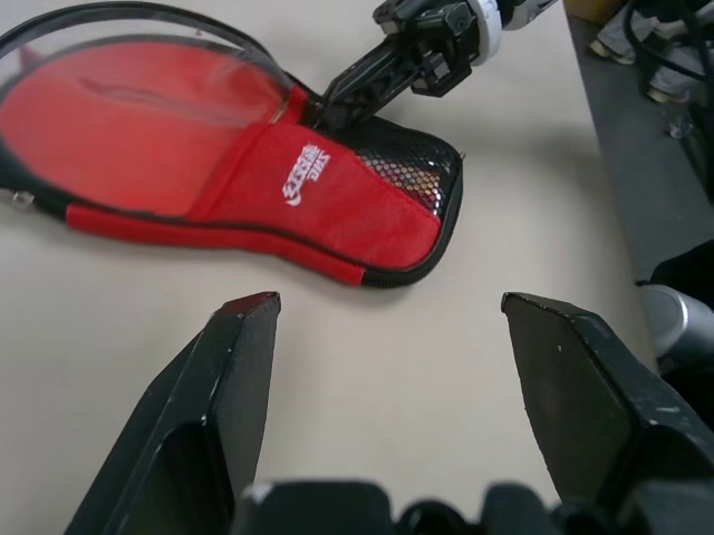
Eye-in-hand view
Of the spot at (607,247) and the spot at (317,178), the one in front from the camera's view is the spot at (317,178).
Of the spot at (162,375) and the spot at (196,197), the one in front from the camera's view is the spot at (162,375).
The real-world distance between the spot at (607,247) and the spot at (196,197) is approximately 9.3 inches.
Relative to the camera, the spot at (278,87) sits at a depth of 10.5 inches.
From the spot at (317,178) to the spot at (436,61) it is 4.2 inches.
Seen from the camera, the spot at (436,61) lies at a depth of 10.0 inches.
